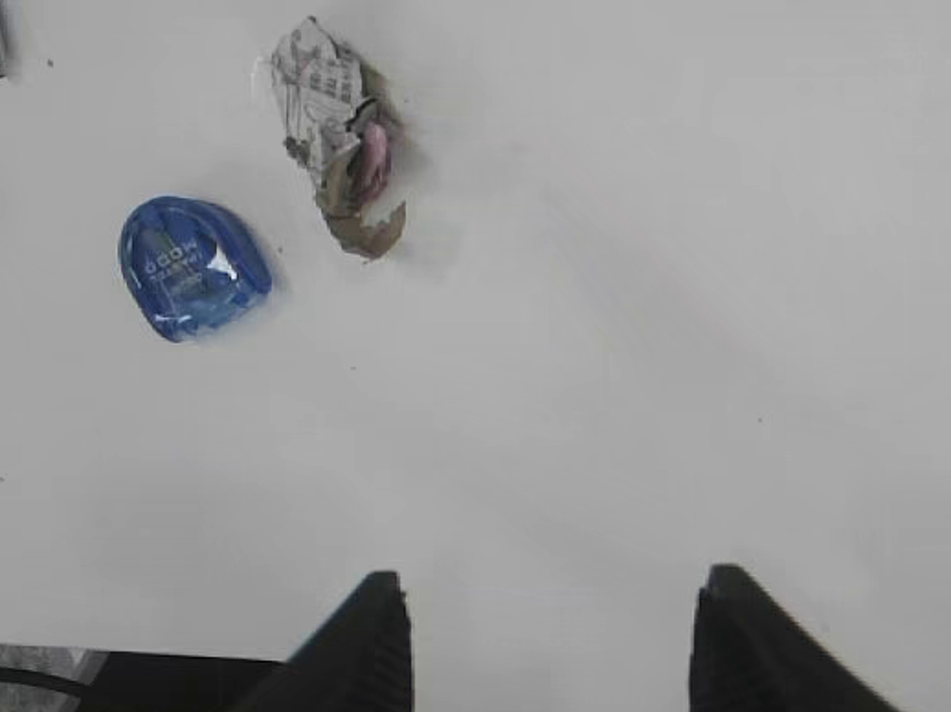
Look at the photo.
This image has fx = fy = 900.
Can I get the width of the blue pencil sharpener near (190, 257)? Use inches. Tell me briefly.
Probably around 1.5 inches.
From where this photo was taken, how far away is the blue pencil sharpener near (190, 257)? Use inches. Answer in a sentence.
That's 10.5 inches.
